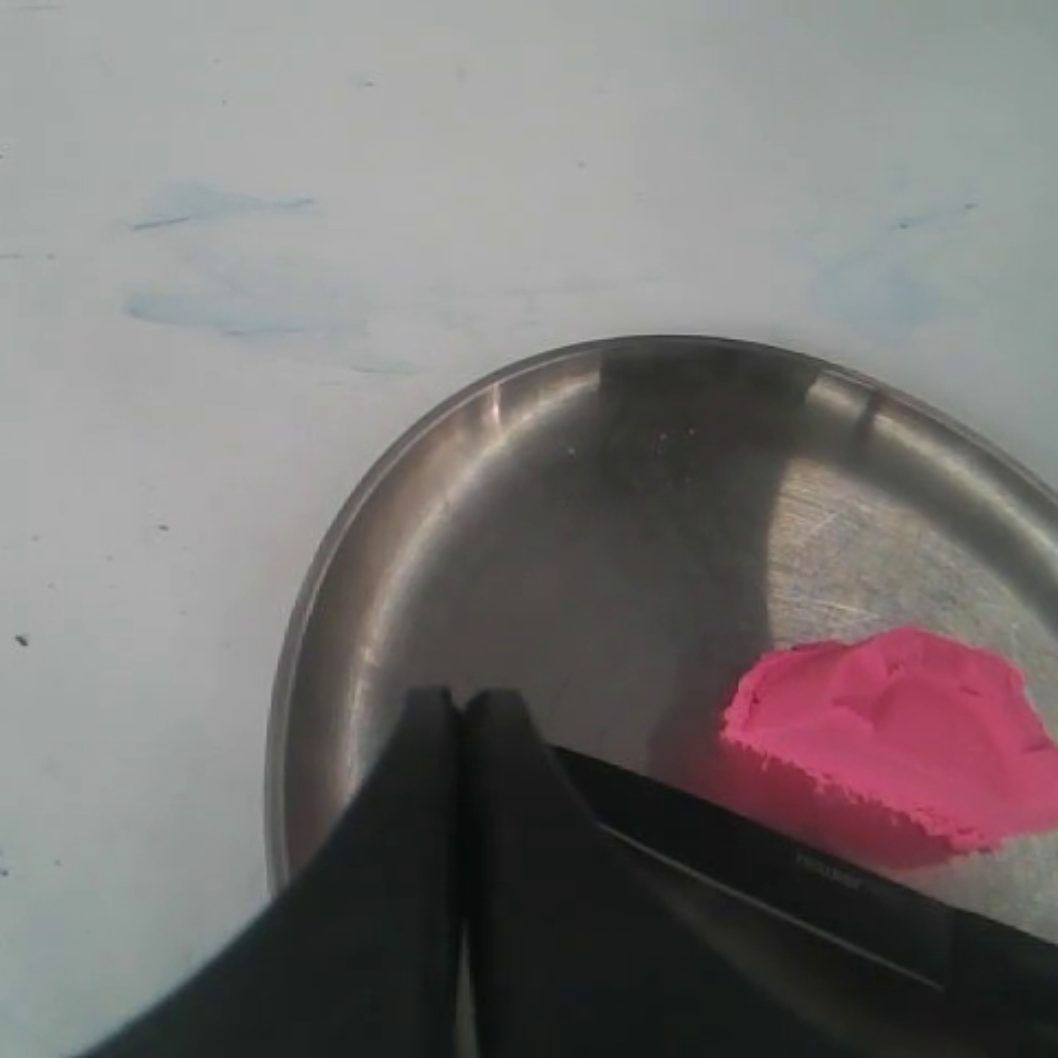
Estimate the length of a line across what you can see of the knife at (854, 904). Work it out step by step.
True size ≈ 1.6 cm
Endpoints: (838, 945), (867, 873)
Size in pixels = √((867 − 838)² + (945 − 873)²) = 78 px
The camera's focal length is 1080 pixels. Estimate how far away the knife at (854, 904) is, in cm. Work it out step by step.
Depth = focal length × true size / size in pixels = 1080 × 1.6 / 78 = 22.2 cm
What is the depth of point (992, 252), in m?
0.413
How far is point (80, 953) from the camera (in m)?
0.204
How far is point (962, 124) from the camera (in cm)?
46.1
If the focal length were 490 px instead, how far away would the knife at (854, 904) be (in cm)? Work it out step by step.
Depth = focal length × true size / size in pixels = 490 × 1.6 / 78 = 10.1 cm
